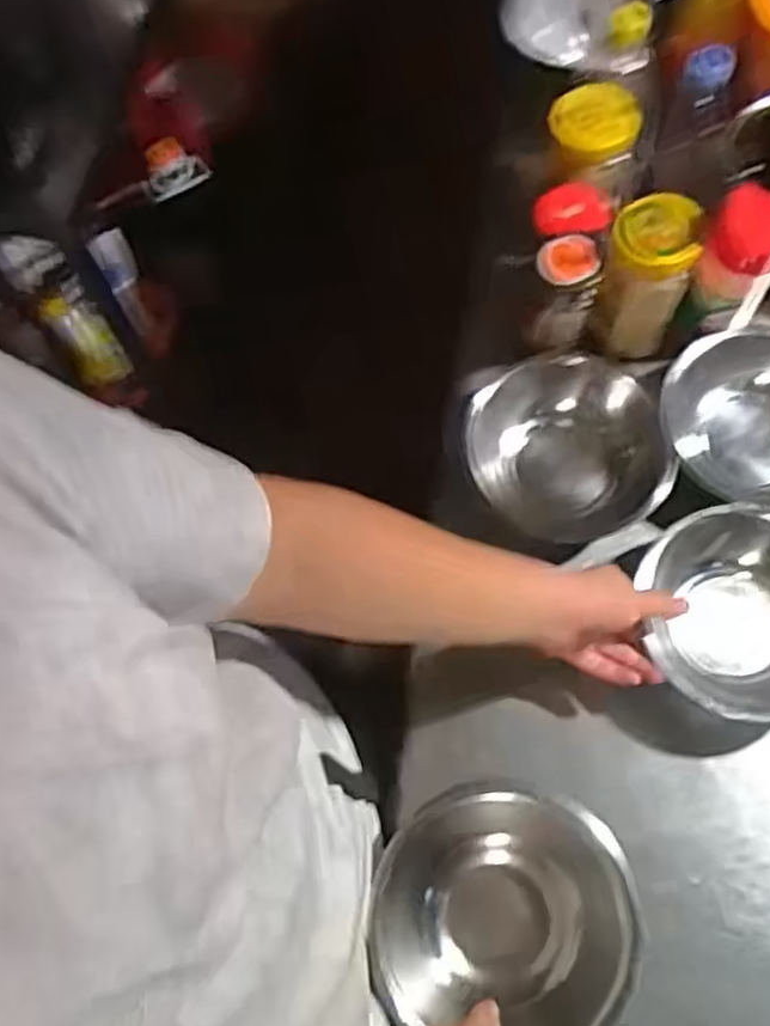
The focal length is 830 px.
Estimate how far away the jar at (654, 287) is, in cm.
79.7
